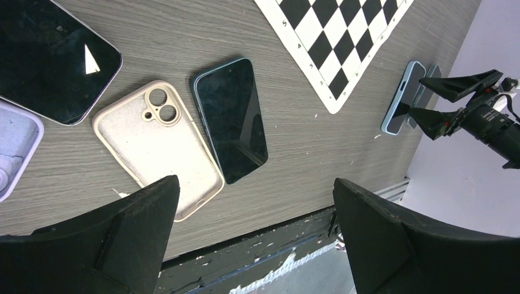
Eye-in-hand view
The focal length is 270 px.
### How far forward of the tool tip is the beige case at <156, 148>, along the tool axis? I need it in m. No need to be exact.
Approximately 0.08 m

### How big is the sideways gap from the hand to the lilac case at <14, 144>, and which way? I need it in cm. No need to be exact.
Left by 17 cm

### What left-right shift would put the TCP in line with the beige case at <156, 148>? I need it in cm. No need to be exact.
Left by 10 cm

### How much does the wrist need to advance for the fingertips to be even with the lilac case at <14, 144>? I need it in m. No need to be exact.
Approximately 0.04 m

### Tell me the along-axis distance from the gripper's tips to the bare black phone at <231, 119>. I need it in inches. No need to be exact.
Approximately 5 in

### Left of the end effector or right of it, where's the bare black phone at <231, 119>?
Left

